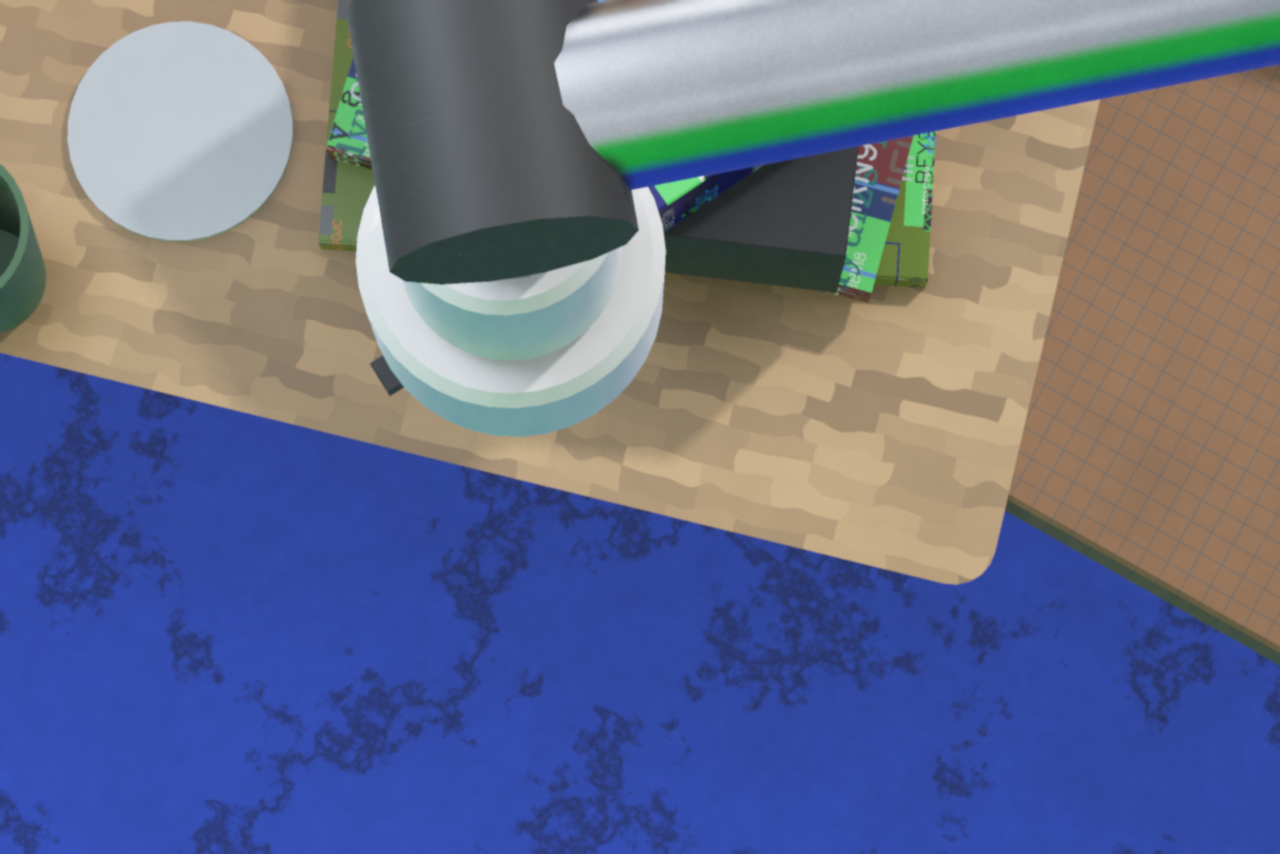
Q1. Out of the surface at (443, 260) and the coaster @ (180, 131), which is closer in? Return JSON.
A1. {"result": "surface at (443, 260)"}

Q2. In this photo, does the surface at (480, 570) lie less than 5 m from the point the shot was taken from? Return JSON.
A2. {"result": true}

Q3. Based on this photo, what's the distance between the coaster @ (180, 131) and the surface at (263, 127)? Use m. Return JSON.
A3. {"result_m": 0.03}

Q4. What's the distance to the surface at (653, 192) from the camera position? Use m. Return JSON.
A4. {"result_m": 1.22}

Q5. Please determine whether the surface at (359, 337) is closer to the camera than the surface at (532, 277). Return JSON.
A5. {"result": false}

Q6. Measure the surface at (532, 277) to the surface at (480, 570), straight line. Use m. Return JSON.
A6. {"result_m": 1.27}

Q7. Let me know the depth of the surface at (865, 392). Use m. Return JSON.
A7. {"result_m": 1.35}

